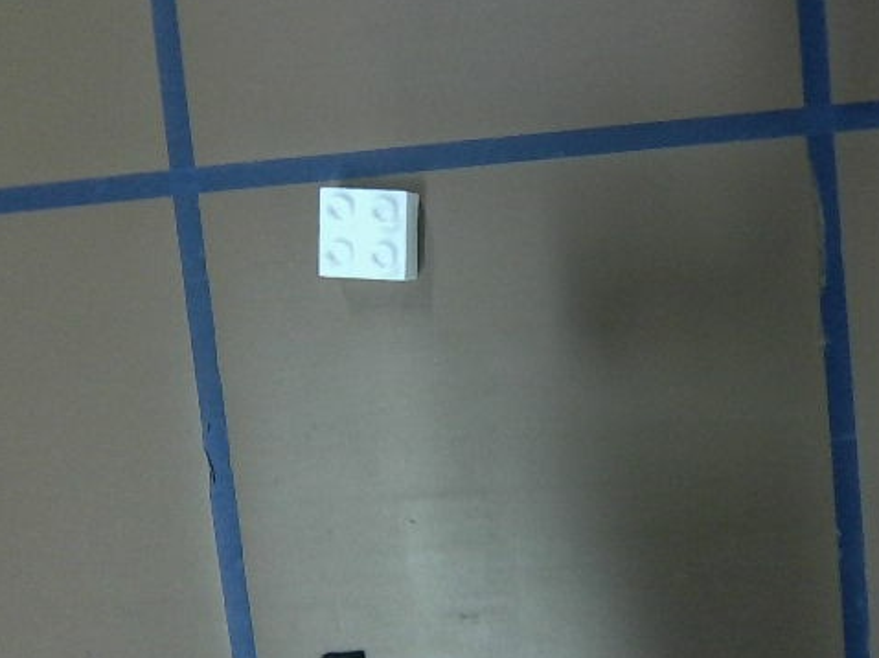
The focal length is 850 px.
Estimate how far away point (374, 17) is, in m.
0.318
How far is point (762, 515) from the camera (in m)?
0.329
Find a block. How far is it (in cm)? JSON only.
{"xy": [365, 223], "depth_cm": 30.6}
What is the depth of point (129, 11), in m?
0.323
